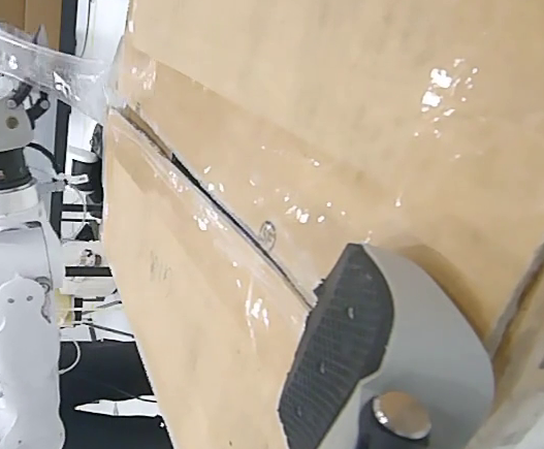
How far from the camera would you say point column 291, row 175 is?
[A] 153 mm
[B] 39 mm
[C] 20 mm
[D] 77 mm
[A] 153 mm
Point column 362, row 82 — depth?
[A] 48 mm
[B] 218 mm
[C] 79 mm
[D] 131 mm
[D] 131 mm
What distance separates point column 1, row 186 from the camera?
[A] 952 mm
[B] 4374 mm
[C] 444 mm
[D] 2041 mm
[C] 444 mm
